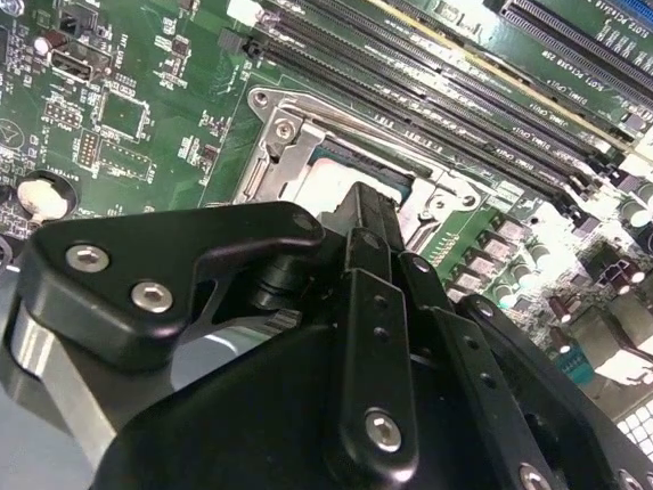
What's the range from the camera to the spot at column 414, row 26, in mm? 152 millimetres
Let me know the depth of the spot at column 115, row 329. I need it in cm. 6.6 centimetres
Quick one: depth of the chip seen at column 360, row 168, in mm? 178 millimetres
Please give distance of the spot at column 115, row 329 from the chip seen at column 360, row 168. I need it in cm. 12.7 centimetres
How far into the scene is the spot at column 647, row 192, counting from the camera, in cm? 18.2 centimetres
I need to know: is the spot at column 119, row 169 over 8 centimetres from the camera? Yes
